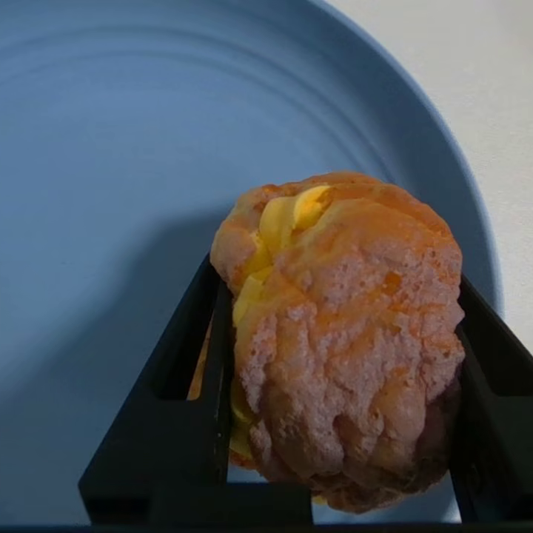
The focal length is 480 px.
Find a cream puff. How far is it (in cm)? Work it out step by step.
Location: (352, 332)
Edges: (235, 354), (455, 331)
Span in pixels = √((455 - 235)² + (354 - 331)²) = 221 px
Actual span ≈ 4.4 cm
Depth = focal length × actual span / span in pixels = 480 × 4.4 / 221 = 9.6 cm
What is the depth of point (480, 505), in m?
0.09
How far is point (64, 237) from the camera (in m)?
0.14
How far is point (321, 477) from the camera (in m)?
0.09
